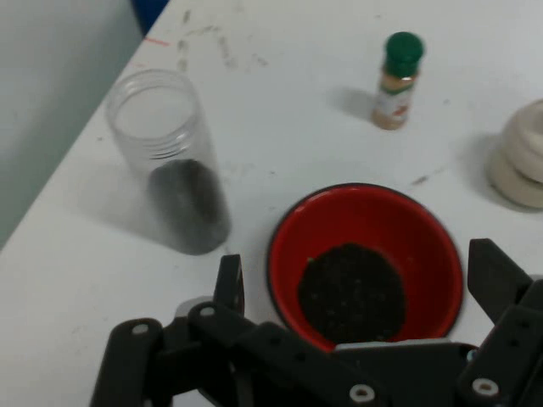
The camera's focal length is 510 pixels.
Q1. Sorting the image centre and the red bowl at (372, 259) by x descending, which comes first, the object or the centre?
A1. the object

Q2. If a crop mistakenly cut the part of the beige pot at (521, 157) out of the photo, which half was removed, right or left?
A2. right

